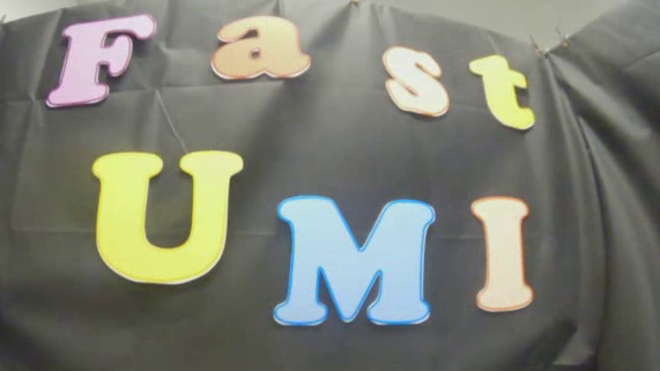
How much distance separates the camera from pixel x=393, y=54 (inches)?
39.1 inches

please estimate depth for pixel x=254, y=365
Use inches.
28.3 inches

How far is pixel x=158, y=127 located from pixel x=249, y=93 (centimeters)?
23.3 centimeters

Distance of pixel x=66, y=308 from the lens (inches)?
25.1 inches

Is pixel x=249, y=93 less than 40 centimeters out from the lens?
no

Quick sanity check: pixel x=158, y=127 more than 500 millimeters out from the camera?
yes

